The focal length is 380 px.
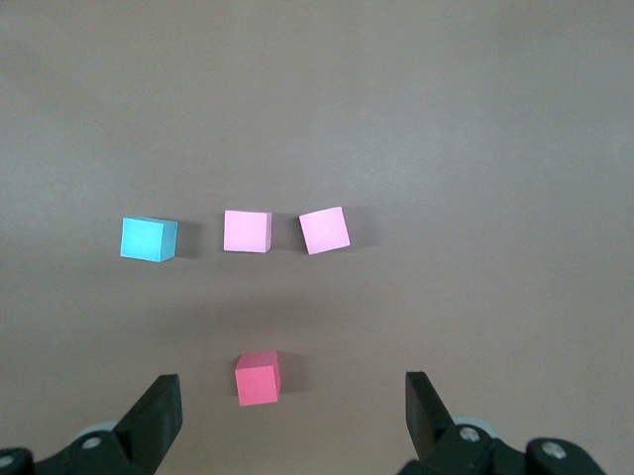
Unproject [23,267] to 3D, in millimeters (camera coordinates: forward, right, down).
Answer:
(632, -493, 48)

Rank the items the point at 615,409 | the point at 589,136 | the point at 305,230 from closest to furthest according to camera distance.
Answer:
the point at 305,230 < the point at 589,136 < the point at 615,409

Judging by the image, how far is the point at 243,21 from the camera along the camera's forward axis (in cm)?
59.2

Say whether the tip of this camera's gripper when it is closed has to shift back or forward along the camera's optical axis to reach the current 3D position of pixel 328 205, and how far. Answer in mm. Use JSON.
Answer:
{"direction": "forward", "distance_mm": 452}

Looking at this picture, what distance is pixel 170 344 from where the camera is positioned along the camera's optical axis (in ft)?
2.101

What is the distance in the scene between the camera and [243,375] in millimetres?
582

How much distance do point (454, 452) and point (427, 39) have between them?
628 millimetres

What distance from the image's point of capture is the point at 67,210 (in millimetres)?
623

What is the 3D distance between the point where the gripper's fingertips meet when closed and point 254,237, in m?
0.413

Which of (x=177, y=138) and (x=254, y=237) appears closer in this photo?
(x=254, y=237)

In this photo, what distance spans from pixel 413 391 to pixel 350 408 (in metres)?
0.560

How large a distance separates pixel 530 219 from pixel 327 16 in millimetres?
454

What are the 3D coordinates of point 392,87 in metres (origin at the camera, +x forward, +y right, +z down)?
(0.598, 0.115, -0.237)

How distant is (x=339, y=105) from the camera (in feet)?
1.973

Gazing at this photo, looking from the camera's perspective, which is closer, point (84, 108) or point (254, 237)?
point (254, 237)

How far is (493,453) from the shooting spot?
0.323 ft

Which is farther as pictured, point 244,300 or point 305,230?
point 244,300

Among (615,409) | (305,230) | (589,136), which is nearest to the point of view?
(305,230)

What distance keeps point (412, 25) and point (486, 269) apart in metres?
0.404

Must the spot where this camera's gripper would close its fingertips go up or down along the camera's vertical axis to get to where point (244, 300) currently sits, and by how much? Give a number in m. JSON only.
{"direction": "down", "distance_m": 0.041}

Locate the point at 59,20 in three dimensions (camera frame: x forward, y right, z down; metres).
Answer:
(0.596, -0.406, -0.343)

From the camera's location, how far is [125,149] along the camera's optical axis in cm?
61.3

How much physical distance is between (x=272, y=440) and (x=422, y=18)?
73.2 centimetres

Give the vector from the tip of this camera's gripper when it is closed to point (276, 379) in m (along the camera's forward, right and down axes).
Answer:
(0.441, -0.056, 0.162)

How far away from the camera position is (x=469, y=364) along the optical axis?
636mm

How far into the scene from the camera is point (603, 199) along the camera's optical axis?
60.7cm

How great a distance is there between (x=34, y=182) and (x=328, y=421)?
2.058 ft
